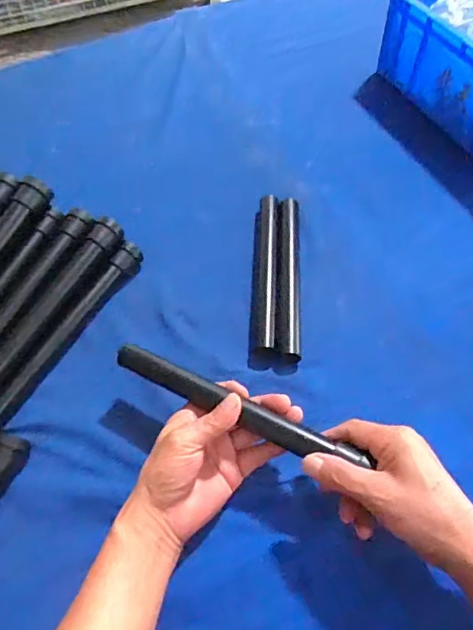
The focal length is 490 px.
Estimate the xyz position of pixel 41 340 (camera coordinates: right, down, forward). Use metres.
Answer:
(-0.201, 0.026, 0.507)

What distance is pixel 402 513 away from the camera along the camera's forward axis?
13.67 inches

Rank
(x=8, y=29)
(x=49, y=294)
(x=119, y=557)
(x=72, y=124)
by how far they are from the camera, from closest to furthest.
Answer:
(x=119, y=557), (x=49, y=294), (x=72, y=124), (x=8, y=29)

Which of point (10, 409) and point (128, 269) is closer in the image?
point (10, 409)

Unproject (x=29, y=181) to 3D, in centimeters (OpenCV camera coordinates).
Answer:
(-22.2, -14.3, 52.9)

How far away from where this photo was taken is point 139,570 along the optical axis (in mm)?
367

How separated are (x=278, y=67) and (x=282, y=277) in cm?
44.8

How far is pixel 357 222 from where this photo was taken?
59.1cm

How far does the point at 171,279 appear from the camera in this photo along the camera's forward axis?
0.566 metres

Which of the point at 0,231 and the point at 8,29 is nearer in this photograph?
the point at 0,231

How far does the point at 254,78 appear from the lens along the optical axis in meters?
0.789

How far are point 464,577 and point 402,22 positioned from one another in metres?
0.683

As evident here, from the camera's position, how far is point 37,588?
431mm

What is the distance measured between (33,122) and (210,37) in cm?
34.0

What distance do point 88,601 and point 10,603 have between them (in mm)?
121

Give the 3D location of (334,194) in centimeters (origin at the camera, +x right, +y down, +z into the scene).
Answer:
(12.4, -15.2, 62.2)

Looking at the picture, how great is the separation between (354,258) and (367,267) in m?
0.019

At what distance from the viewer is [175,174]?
2.114ft

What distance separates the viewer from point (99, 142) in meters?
0.677

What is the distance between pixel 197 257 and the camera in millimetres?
577

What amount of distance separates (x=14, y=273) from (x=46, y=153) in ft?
0.768

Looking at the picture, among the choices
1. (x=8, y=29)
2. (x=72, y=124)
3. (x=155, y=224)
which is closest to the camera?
(x=155, y=224)
